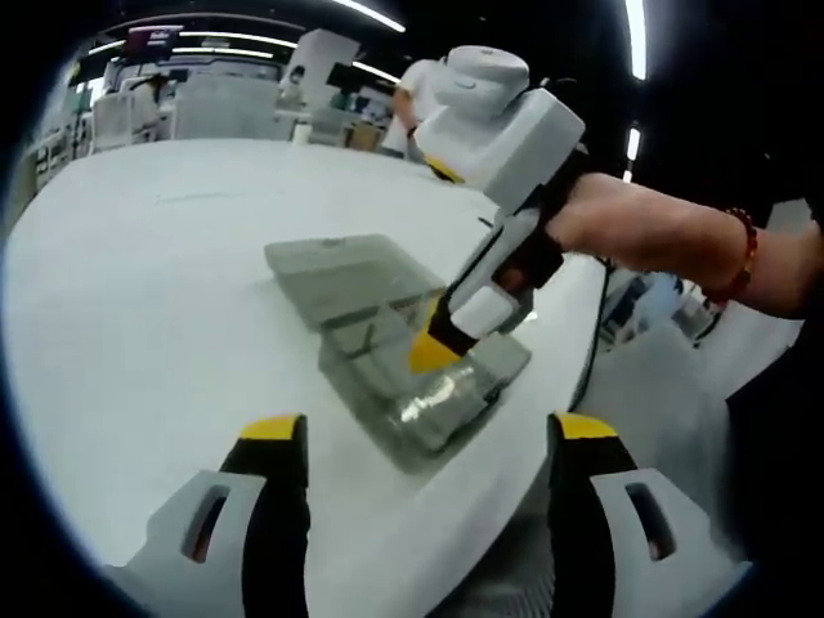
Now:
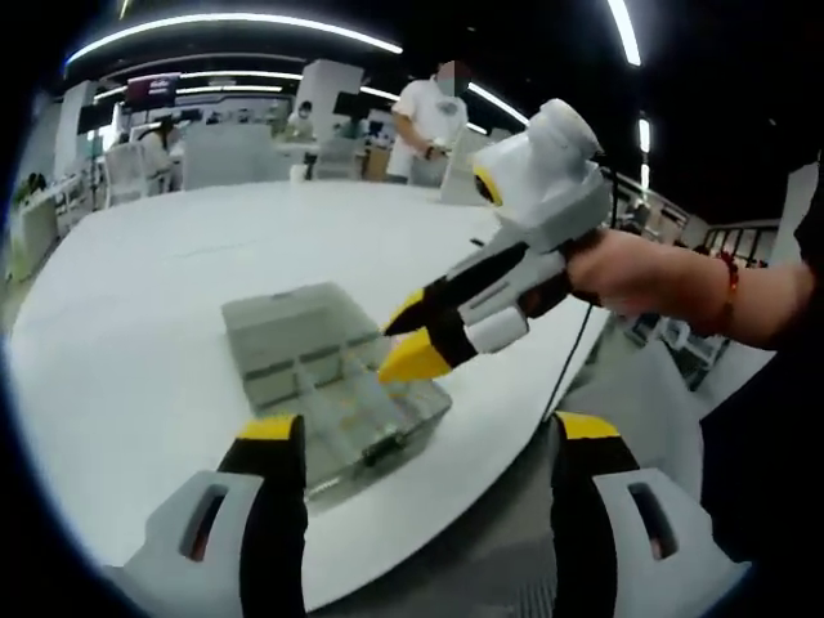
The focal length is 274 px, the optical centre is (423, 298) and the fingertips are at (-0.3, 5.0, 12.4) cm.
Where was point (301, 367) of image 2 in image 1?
[386, 316]
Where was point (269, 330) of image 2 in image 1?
[326, 277]
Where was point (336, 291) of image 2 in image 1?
[389, 244]
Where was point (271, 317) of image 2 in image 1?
[325, 264]
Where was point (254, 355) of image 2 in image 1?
[316, 304]
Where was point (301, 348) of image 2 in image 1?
[369, 300]
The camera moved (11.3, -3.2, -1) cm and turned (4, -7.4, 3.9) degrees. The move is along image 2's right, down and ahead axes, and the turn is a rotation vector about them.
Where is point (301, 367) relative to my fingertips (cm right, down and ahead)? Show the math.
In image 1: (386, 316)
Lens distortion: too large to triangulate
Depth ≈ 22.1 cm
Right of the camera ≈ -10.8 cm
Down from the camera ≈ 6.1 cm
Offset = (right, down, depth) - fingertips = (-10.8, 6.1, 22.1) - (-0.3, 5.0, 12.4) = (-10.5, 1.1, 9.7) cm
Would closing now pinch that exact spot? no
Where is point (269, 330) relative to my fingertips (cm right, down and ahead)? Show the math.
In image 1: (326, 277)
Lens distortion: too large to triangulate
Depth ≈ 27.4 cm
Right of the camera ≈ -17.5 cm
Down from the camera ≈ 3.6 cm
Offset = (right, down, depth) - fingertips = (-17.5, 3.6, 27.4) - (-0.3, 5.0, 12.4) = (-17.2, -1.4, 15.0) cm
Would closing now pinch that exact spot? no
